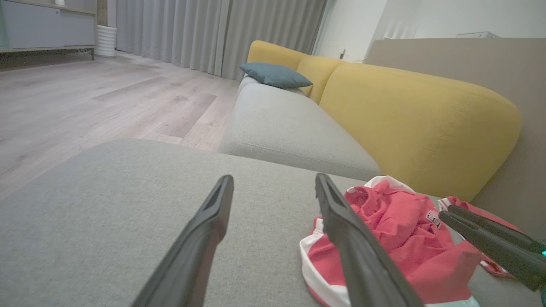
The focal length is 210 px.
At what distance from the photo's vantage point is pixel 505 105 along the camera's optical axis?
0.578 m

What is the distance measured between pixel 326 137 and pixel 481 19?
1248 millimetres

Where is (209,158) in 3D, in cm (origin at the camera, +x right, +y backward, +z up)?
(-12.8, -41.9, 0.8)

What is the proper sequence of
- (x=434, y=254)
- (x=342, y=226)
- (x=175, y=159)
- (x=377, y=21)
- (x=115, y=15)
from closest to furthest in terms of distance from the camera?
(x=342, y=226)
(x=434, y=254)
(x=175, y=159)
(x=377, y=21)
(x=115, y=15)

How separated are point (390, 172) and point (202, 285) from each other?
0.817 metres

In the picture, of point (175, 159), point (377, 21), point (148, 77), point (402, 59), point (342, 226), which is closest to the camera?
point (342, 226)

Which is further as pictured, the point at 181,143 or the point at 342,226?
the point at 181,143

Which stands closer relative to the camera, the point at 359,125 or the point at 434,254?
the point at 434,254

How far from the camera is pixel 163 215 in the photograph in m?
0.259

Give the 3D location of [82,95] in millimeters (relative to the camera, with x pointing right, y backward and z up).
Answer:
(-1332, -1399, 474)

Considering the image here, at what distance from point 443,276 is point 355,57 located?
2.061 meters

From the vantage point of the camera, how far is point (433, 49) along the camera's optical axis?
1.055 metres

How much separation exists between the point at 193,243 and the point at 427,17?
2.139 metres

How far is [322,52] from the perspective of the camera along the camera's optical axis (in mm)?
2874

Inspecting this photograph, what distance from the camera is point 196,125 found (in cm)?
144.9

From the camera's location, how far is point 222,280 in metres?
0.208

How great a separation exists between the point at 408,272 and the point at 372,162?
0.570 metres

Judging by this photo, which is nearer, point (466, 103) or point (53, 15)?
point (466, 103)

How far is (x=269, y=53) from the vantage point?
2.642 m

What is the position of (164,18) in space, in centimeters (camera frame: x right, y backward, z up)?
(-164.3, -304.6, 218.4)

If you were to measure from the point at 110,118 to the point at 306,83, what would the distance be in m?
1.424

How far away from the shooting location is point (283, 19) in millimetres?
3222

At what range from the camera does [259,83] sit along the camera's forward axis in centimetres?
153.4
